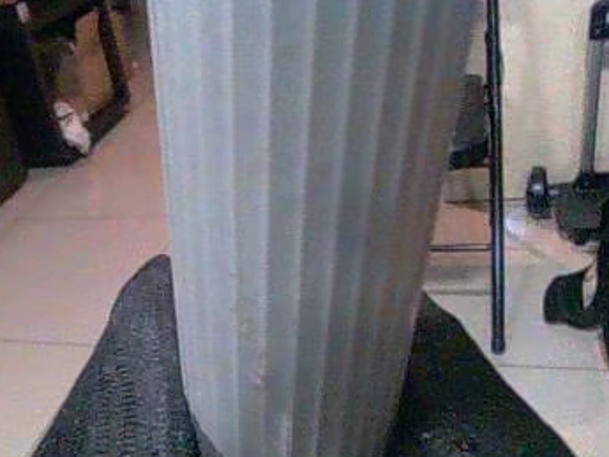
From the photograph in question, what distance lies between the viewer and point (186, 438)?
0.068 meters

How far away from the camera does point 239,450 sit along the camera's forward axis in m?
0.065

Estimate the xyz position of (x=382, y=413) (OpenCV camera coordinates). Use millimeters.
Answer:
(7, 17, 66)

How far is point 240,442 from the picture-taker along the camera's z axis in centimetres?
6.4

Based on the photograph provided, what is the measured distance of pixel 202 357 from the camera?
2.44 inches

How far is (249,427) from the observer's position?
0.206 ft

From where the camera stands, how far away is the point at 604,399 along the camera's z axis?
1120mm

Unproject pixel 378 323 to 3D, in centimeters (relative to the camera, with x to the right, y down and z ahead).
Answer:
(0.6, 0.8, 6.0)

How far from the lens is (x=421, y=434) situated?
0.242ft

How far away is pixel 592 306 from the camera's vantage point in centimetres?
124.3

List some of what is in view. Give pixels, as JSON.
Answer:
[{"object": "broom", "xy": [318, 172]}]
